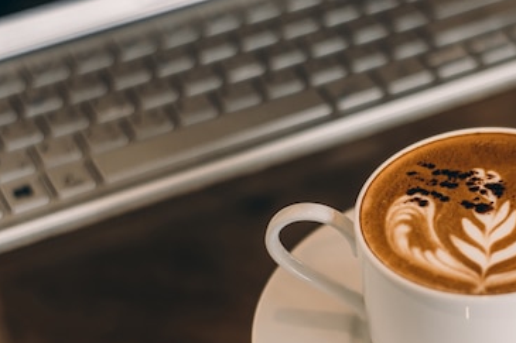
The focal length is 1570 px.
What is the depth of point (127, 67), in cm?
67.7
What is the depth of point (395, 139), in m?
0.66
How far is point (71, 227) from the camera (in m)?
0.61
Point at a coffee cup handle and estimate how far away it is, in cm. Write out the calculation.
Location: (301, 267)
Endpoints: (284, 208), (364, 318)
Span in the image = √((364 - 284)² + (318 - 208)²) = 136 px
True span ≈ 4.6 cm
Distance = focal length · true span / span in the image = 1570 · 4.6 / 136 = 53.1 cm
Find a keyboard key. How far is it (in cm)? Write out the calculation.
Location: (209, 137)
Endpoints: (99, 171), (325, 103)
Span in the image = √((325 - 99)² + (171 - 103)²) = 236 px
True span ≈ 9.5 cm
Distance = focal length · true span / span in the image = 1570 · 9.5 / 236 = 63.2 cm
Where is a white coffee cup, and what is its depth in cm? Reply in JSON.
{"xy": [475, 323], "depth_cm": 48.9}
